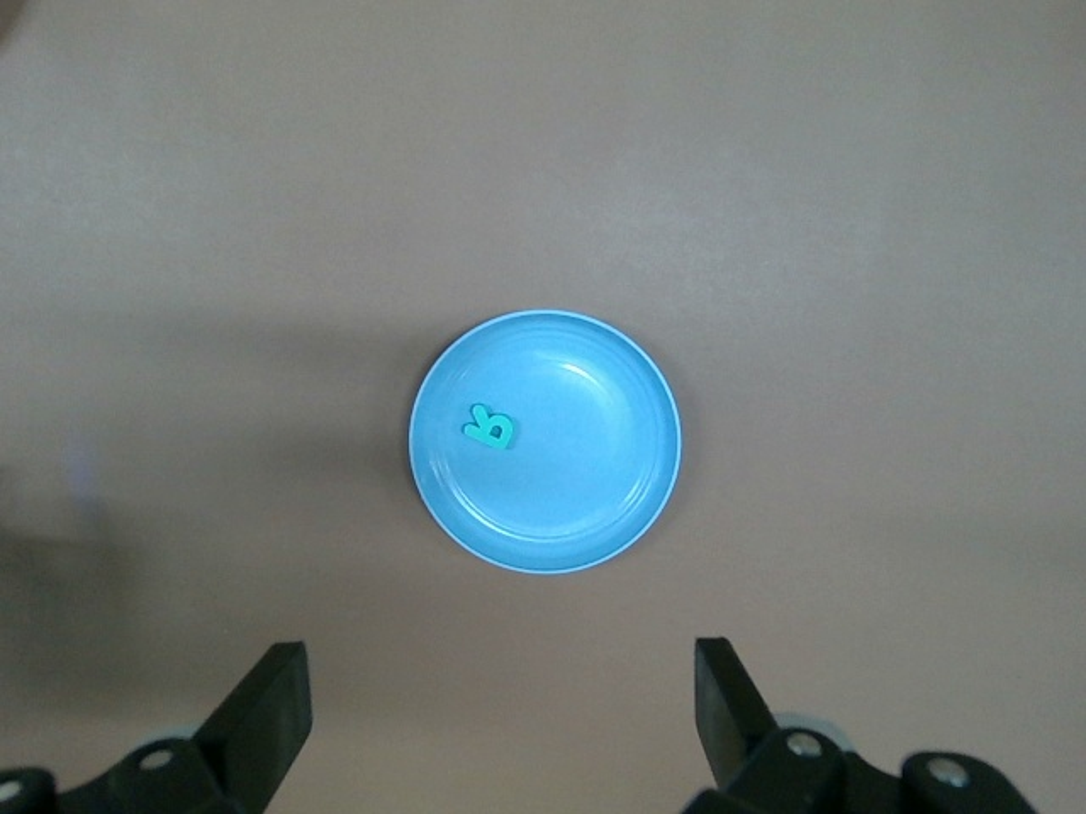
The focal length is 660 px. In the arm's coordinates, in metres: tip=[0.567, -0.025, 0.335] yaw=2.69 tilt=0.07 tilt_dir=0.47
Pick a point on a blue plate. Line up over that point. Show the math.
Blue plate: at (545, 441)
Going straight down, the gripper lands at: (545, 415)
Gap right in the image ~ 0.000 m
Gap up in the image ~ -0.020 m
Image right, in the arm's axes = (cos(yaw), sin(yaw)) = (cos(2.69), sin(2.69)) = (-0.900, 0.436)
Image up, in the arm's axes = (-sin(yaw), cos(yaw)) = (-0.436, -0.900)
Move = gap right * image right + gap up * image up = 0.000 * (-0.900, 0.436) + (-0.020) * (-0.436, -0.900) = (0.009, 0.018) m
Target = tip + move = (0.567, -0.025) + (0.009, 0.018) = (0.576, -0.007) m
Length of the move = sqrt(0.009**2 + 0.018**2) = 0.02012 m
Lined up before the move (within 0.02 m)? 0.02012 >= 0.02, so no
